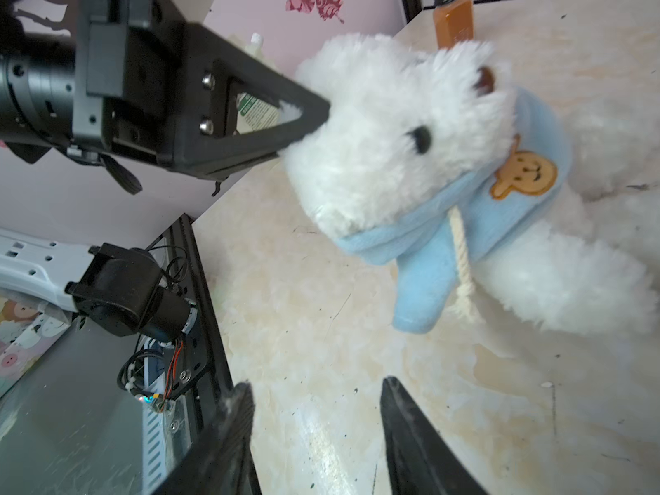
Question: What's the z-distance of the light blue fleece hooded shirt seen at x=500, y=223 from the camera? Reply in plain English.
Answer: The light blue fleece hooded shirt seen at x=500, y=223 sits 6 inches from the camera.

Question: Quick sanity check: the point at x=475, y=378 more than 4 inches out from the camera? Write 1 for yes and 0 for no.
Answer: 1

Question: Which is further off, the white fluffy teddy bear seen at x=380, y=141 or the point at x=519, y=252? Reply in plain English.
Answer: As for the white fluffy teddy bear seen at x=380, y=141 and the point at x=519, y=252, the farther away is the point at x=519, y=252.

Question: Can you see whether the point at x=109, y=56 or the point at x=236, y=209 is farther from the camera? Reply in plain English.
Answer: Comparing the point at x=109, y=56 with the point at x=236, y=209, the object at greater depth is the point at x=236, y=209.

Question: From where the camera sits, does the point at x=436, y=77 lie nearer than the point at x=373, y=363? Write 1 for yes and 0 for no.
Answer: 1

